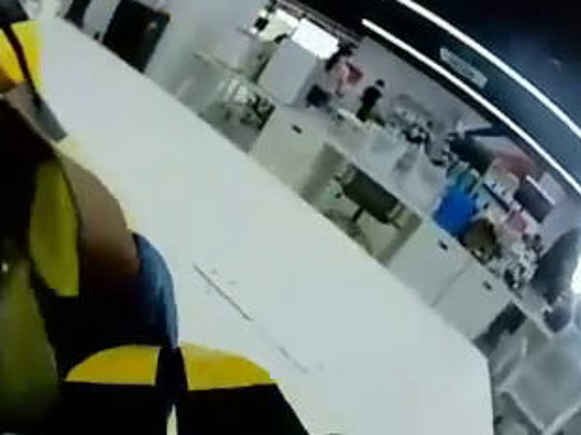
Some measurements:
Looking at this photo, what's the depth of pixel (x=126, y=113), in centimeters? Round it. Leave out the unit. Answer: 94
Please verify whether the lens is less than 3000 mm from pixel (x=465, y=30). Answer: Nope.
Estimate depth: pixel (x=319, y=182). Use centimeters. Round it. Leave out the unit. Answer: 301
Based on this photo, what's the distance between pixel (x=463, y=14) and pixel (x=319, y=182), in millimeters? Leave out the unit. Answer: 3235
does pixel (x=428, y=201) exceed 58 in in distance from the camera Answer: Yep.
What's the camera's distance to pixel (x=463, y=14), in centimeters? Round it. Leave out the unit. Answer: 421
